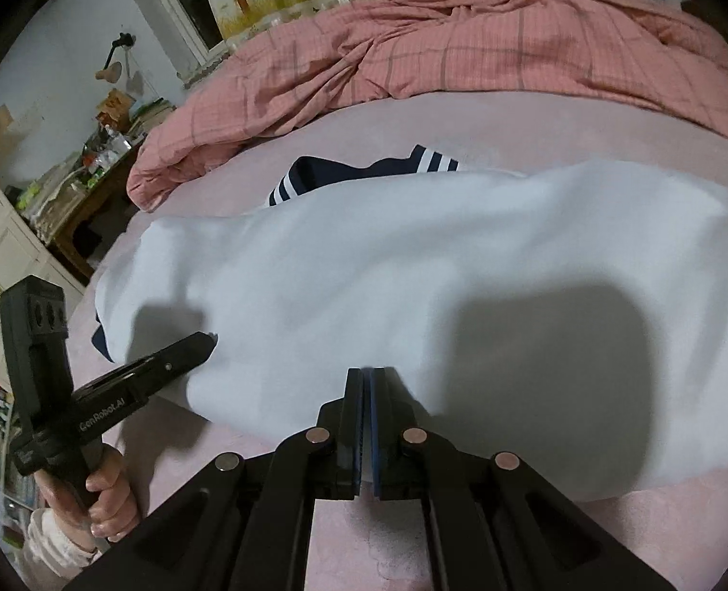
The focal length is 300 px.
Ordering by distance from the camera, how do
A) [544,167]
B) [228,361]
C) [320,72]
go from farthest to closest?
[320,72] > [544,167] > [228,361]

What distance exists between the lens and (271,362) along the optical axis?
0.479 feet

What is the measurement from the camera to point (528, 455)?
8.9 cm

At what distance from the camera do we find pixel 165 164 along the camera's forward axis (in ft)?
1.667

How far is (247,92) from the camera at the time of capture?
1.428 feet

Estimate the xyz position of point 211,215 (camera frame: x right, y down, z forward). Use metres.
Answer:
(-0.221, -0.116, 0.375)

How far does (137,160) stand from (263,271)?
0.691 meters

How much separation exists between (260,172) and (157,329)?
287 millimetres

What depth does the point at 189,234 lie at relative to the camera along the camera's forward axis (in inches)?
10.18

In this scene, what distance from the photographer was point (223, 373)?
15.4cm

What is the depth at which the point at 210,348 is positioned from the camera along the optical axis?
0.180m

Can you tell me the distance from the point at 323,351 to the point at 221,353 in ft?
0.267

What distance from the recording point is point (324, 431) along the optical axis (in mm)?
78

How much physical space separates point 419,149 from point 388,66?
29.5 centimetres

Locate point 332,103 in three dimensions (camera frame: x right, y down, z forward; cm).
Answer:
(-5.9, -35.2, 45.4)

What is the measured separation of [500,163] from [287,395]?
0.237 m

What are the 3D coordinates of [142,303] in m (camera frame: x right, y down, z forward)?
(-0.209, 0.006, 0.220)

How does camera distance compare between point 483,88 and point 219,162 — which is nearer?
point 483,88

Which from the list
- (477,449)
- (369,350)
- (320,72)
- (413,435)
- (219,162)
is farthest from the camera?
(219,162)

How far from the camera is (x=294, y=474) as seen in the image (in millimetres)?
60

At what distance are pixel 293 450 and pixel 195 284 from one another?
206mm

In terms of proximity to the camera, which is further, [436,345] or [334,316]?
[334,316]

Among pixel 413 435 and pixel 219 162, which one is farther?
pixel 219 162
